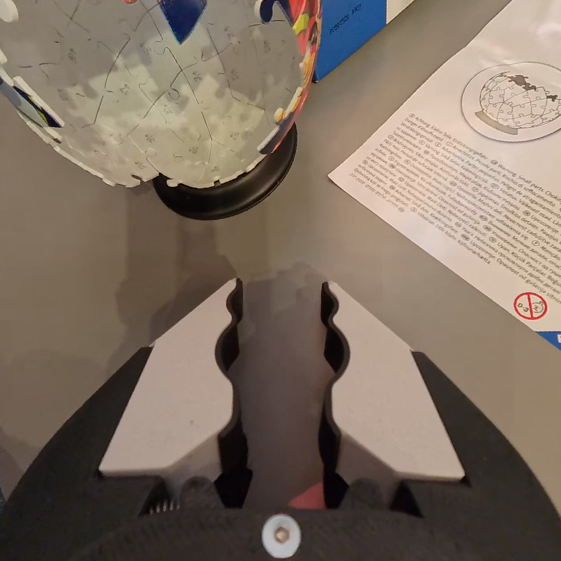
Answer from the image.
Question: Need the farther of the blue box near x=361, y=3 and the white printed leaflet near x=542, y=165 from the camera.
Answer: The blue box.

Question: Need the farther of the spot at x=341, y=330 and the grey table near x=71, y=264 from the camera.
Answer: The grey table near x=71, y=264.

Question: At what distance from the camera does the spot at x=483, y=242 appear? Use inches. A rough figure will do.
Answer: About 6 inches.

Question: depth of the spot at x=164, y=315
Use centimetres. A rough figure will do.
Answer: About 17 centimetres.

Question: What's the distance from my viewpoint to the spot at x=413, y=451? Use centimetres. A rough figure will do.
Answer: About 6 centimetres.

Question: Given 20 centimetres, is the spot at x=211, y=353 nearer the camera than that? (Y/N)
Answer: Y.

